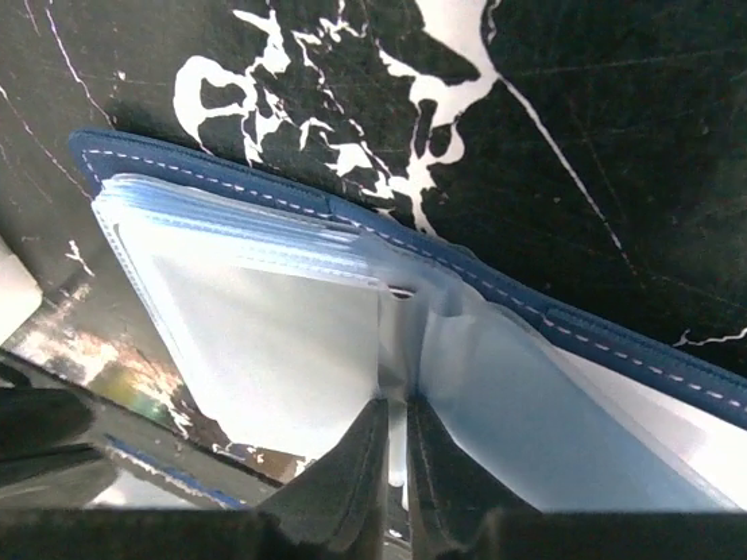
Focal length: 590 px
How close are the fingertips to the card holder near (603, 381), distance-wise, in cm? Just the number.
6.3

